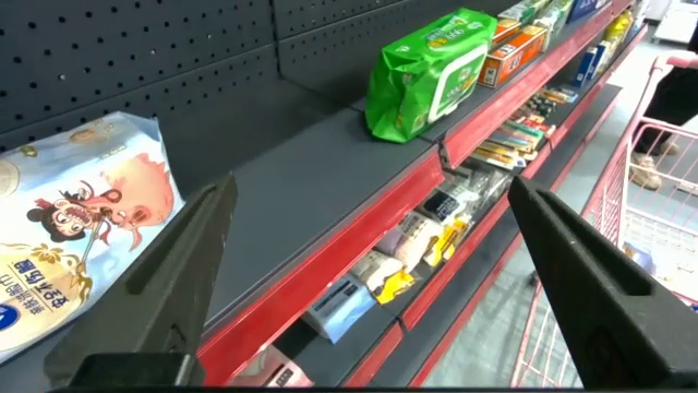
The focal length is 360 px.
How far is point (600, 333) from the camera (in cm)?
8.3
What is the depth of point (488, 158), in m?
1.078
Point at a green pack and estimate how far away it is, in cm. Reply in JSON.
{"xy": [430, 71], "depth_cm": 38.1}
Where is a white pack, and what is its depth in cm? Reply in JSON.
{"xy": [75, 236], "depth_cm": 24.5}
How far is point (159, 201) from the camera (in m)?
0.274
